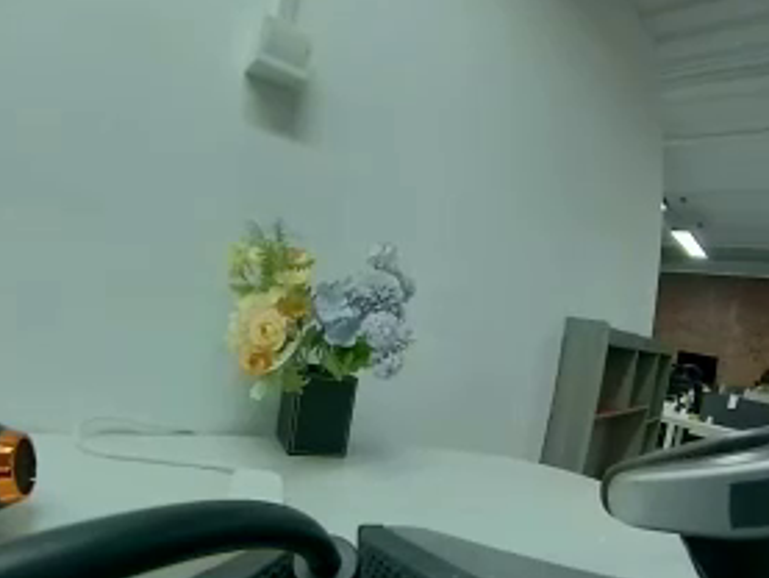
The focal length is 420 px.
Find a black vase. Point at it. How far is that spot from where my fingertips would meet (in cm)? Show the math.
Where the fingertips would meet: at (355, 522), depth: about 11.0 cm
Black vase: at (317, 412), depth: about 59.1 cm
Ahead = object depth - fingertip depth = 59.1 - 11.0 = 48.1 cm
Right of the fingertips: about -2.0 cm
Down from the fingertips: about 6.5 cm
Total distance = sqrt(ahead^2 + right^2 + down^2) = sqrt(48.1^2 + (-2.0)^2 + 6.5^2) = 48.6 cm
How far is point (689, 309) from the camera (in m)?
4.379
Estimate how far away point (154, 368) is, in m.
0.579
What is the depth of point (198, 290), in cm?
60.0
